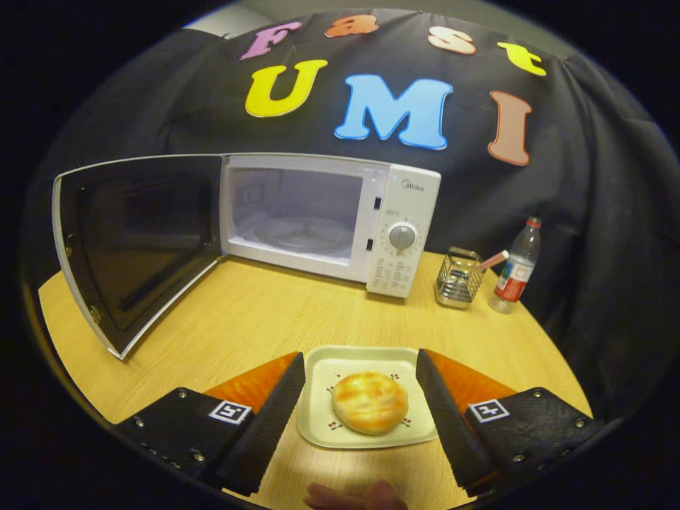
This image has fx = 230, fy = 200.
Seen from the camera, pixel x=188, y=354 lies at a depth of 229 millimetres.
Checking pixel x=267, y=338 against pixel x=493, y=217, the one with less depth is pixel x=267, y=338.
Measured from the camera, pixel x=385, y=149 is 597 millimetres away.
